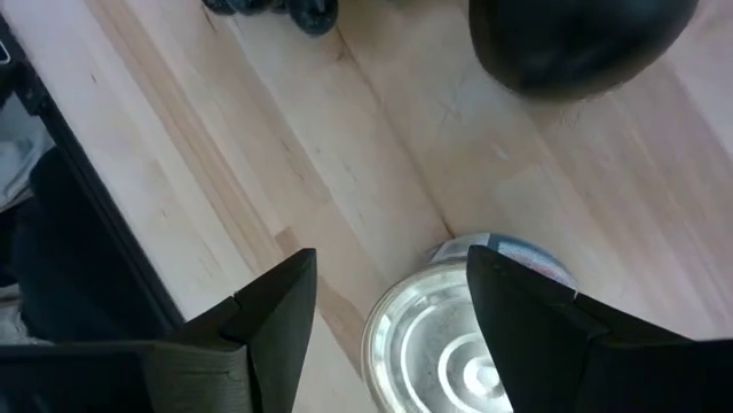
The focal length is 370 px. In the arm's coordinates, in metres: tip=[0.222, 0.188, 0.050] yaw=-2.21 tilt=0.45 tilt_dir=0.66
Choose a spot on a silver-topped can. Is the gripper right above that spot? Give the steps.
Silver-topped can: pixel (459, 343)
Going straight down, the gripper lands at: (447, 216)
Offset right in the image ≈ 0.016 m
Offset up in the image ≈ -0.032 m
Image right, in the arm's axes = (cos(yaw), sin(yaw)) = (cos(-2.21), sin(-2.21)) = (-0.597, -0.803)
Image up, in the arm's axes = (-sin(yaw), cos(yaw)) = (0.803, -0.597)
Move = offset right * image right + offset up * image up = 0.016 * (-0.597, -0.803) + (-0.032) * (0.803, -0.597) = (-0.035, 0.006) m
Goal = tip + move = (0.222, 0.188) + (-0.035, 0.006) = (0.187, 0.194) m
Length of the move = sqrt((-0.035)^2 + 0.006^2) = 0.036 m
Lined up (within 0.02 m)? 0.036 >= 0.02, so no
